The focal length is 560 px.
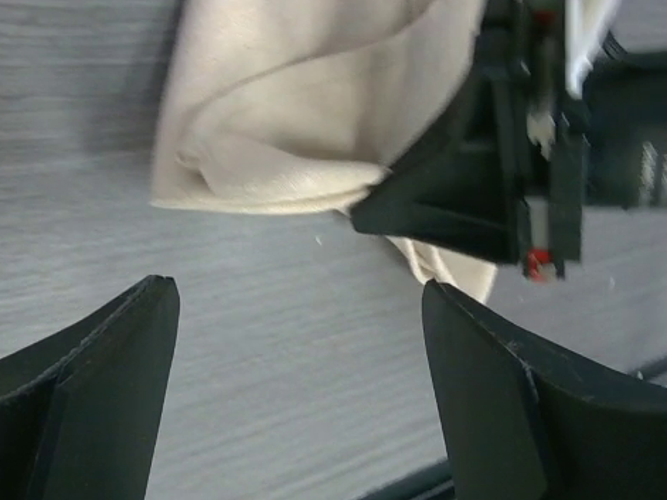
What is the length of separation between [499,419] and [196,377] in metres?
0.196

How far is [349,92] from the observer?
26.1 centimetres

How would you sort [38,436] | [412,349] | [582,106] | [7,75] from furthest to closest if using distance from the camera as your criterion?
[412,349]
[7,75]
[582,106]
[38,436]

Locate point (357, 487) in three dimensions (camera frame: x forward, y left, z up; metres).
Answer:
(0.351, -0.015, -0.147)

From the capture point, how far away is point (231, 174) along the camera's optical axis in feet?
0.742

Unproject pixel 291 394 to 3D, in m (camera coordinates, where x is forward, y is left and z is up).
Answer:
(0.299, 0.023, -0.076)

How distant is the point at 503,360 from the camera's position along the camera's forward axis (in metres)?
0.091

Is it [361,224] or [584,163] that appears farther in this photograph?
[361,224]

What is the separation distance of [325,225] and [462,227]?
6.9cm

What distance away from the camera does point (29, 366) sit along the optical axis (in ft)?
0.274

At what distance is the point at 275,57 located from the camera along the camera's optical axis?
236mm

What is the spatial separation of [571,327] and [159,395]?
0.376 metres

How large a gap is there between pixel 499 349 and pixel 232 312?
186mm

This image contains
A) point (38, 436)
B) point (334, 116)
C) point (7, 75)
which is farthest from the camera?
point (334, 116)

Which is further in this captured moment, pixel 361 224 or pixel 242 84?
pixel 361 224

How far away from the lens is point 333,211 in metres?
0.278

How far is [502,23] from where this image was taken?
0.184 meters

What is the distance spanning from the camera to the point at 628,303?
47.0cm

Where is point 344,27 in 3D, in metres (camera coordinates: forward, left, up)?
(0.250, -0.005, 0.102)

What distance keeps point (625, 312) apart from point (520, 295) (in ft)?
0.475

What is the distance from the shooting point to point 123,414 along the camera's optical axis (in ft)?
0.342

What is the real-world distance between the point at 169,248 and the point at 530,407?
185 millimetres

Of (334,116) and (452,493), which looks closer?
(334,116)
